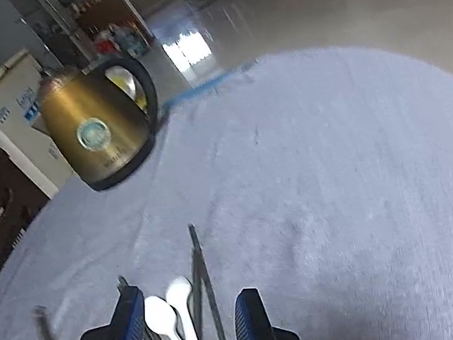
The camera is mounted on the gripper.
To reach the pale grey cloth at <388, 209>, the brass-coloured electric kettle would have to move horizontally in the image, toward the right.
Toward the brass-coloured electric kettle, the pale grey cloth at <388, 209> must move in the image in this vertical direction: up.
the depth move for the pale grey cloth at <388, 209> to reach the brass-coloured electric kettle, relative to the camera, is farther
